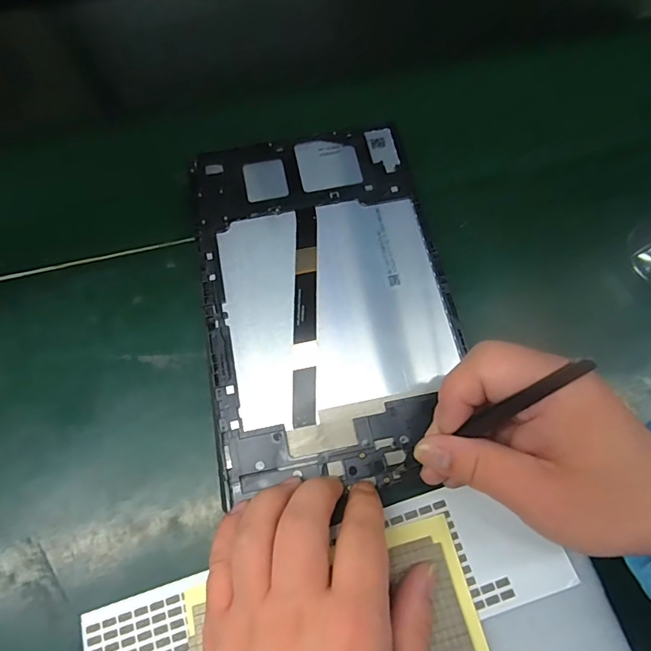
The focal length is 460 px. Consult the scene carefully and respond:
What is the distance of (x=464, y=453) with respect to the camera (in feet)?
0.67

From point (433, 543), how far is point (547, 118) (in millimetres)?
1082

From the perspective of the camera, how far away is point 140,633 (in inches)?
9.01

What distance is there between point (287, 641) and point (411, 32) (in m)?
1.23

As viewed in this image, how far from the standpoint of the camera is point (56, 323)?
0.30 m

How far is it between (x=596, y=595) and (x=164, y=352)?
275 mm

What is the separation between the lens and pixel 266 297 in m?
0.29

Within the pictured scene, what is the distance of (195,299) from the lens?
30.0 centimetres

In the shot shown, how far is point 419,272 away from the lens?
29.0 cm

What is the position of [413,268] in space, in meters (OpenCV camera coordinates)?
(0.056, -0.036, 0.291)

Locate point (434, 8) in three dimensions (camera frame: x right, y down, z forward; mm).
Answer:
(246, -715, 1031)

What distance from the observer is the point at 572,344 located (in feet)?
0.95

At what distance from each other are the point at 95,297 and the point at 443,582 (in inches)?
10.64

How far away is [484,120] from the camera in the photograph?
1151mm

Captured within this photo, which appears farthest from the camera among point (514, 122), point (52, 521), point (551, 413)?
point (514, 122)

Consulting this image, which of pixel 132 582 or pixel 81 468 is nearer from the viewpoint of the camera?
pixel 132 582

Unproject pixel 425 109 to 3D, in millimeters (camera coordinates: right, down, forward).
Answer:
(261, -564, 1194)

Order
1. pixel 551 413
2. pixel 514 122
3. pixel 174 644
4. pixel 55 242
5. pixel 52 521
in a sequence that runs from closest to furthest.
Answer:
pixel 551 413 < pixel 174 644 < pixel 52 521 < pixel 55 242 < pixel 514 122

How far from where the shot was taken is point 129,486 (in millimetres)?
264

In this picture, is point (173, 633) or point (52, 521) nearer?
point (173, 633)

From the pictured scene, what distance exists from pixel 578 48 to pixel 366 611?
1.07 meters

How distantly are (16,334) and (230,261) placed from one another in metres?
0.15

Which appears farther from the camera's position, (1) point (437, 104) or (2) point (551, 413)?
(1) point (437, 104)
